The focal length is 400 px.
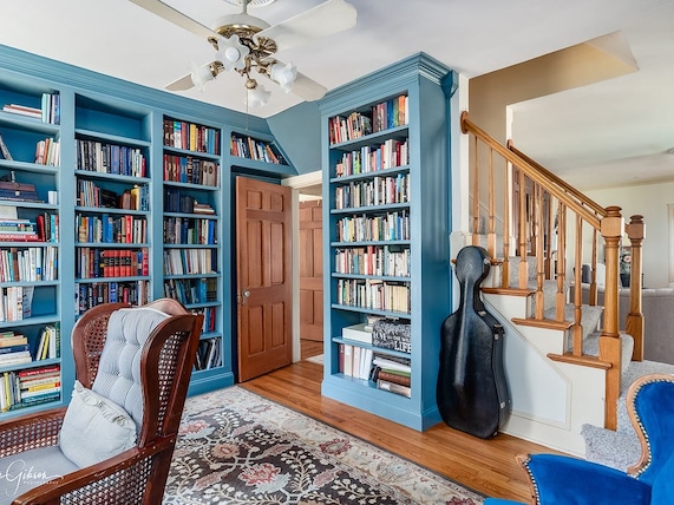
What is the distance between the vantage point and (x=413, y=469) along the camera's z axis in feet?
7.54

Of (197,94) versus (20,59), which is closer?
(20,59)

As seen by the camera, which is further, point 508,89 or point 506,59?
point 508,89

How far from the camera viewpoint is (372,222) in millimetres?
3281

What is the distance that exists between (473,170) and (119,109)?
9.63ft

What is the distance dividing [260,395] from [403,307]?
1.49m

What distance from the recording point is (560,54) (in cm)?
341

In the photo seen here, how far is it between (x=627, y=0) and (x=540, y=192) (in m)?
1.14

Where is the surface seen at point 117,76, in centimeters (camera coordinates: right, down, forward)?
(-168, -135, 299)

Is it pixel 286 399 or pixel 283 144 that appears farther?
pixel 283 144

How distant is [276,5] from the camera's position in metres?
2.09

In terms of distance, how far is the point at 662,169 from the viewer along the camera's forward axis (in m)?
6.80

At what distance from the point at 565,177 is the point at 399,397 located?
6448 millimetres

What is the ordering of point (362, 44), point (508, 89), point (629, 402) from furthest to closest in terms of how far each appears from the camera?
point (508, 89) > point (362, 44) > point (629, 402)

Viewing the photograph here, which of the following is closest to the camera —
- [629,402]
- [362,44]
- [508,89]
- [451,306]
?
[629,402]

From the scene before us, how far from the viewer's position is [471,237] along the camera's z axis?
301 centimetres

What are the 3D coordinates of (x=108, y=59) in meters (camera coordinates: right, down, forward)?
(-1.59, -1.34, 2.71)

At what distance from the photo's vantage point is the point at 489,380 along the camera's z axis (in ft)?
8.59

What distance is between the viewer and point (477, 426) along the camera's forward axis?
2.67m

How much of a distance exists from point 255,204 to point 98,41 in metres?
1.83

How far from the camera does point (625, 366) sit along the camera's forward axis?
2.65m

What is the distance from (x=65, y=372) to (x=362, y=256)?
2388 mm

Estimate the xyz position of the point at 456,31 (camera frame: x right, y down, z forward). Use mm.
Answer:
(716, -1333, 2435)
